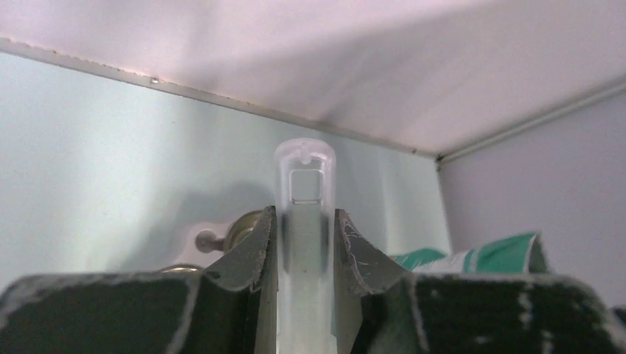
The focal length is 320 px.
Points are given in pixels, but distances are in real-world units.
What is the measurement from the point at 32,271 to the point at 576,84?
1.01 meters

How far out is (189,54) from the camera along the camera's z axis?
1.681ft

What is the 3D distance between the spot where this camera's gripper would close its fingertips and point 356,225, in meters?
0.57

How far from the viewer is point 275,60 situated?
53.8 centimetres

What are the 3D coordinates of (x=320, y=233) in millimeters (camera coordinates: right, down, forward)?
(2, 24, 138)

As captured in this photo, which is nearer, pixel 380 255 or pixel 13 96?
pixel 380 255

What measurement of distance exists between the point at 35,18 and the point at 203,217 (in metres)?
0.36

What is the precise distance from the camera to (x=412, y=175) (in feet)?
2.83

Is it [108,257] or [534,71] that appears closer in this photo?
[108,257]

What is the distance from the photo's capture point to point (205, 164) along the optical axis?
0.56m

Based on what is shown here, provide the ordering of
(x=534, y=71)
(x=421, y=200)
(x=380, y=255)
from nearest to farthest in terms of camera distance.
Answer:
(x=380, y=255) → (x=534, y=71) → (x=421, y=200)

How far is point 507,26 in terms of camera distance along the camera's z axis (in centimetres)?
50.1

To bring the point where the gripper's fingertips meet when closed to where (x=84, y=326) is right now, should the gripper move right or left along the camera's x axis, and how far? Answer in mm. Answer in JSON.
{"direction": "left", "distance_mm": 20}

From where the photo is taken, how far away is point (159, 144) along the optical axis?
52.5 centimetres

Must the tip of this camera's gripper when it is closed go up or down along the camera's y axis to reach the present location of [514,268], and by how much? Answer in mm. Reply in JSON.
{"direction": "down", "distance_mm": 89}

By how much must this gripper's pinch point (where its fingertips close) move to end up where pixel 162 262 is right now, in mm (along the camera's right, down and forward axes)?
(-226, 109, 324)

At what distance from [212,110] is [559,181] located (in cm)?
78.9

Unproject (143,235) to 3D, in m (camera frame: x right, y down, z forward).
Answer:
(-0.256, 0.086, 0.471)

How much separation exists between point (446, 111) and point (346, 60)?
0.32 m

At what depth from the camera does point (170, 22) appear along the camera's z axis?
450mm

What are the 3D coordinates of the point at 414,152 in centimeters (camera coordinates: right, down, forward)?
(28.8, -7.4, 91.9)

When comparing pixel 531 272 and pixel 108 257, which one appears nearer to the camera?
pixel 531 272

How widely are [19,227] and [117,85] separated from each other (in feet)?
0.82

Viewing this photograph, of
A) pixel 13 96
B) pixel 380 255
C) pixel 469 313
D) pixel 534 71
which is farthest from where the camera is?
pixel 534 71

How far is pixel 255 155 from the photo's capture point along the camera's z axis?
617 millimetres

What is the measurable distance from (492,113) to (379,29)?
0.44m

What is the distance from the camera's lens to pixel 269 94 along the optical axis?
0.63 metres
